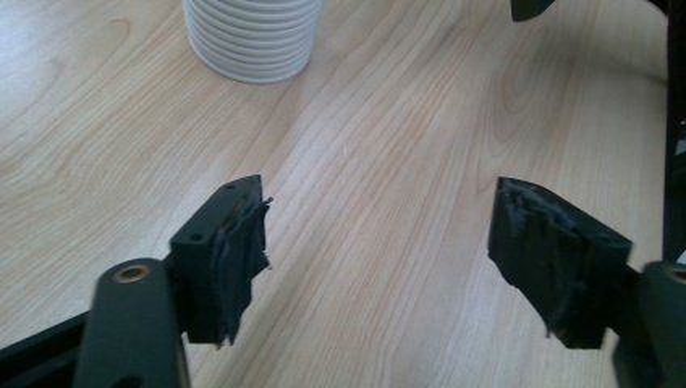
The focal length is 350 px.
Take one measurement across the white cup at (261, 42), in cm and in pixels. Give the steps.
Actual span ~ 6.7 cm
Edge pixels: (190, 42), (313, 42)
Span in pixels = 313 - 190 = 123 px
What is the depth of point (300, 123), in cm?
19.5
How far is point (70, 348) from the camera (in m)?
0.06
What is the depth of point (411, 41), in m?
0.25
